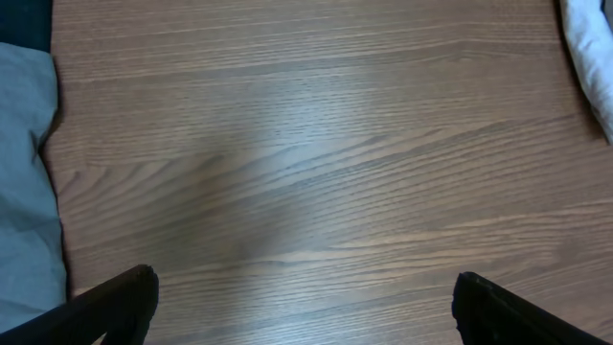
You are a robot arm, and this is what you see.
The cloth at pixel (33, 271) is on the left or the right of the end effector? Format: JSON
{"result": "left"}
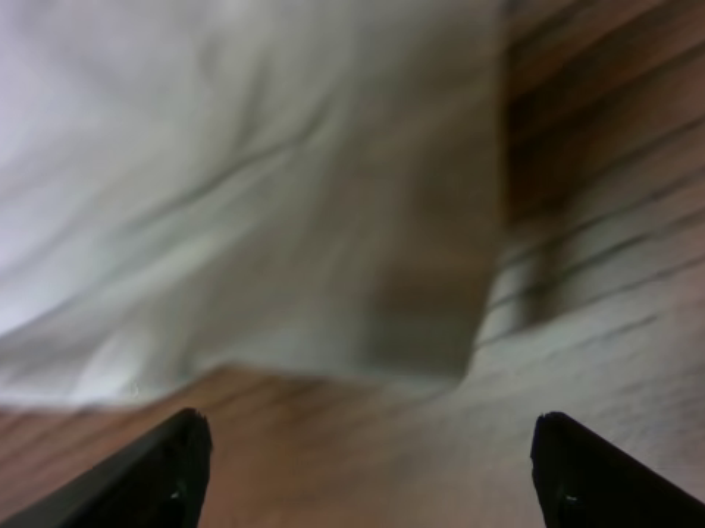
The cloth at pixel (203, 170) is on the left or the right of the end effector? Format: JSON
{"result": "left"}
